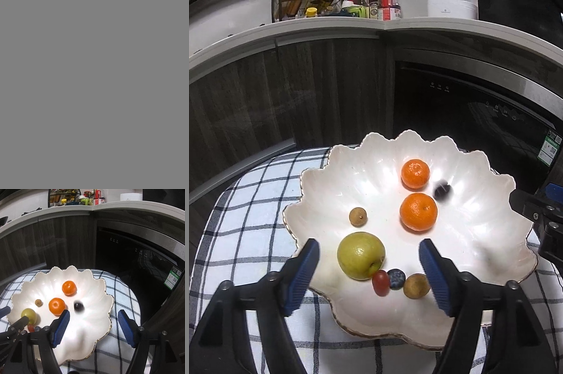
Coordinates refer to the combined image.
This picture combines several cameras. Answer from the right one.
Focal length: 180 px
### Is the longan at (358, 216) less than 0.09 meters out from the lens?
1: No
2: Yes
1

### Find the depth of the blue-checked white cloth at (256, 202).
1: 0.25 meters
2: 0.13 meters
1

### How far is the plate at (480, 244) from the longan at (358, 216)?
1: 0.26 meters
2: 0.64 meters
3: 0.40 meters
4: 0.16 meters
4

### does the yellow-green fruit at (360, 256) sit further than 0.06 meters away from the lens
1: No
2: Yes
2

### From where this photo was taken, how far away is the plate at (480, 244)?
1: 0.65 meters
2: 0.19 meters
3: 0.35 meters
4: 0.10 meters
2

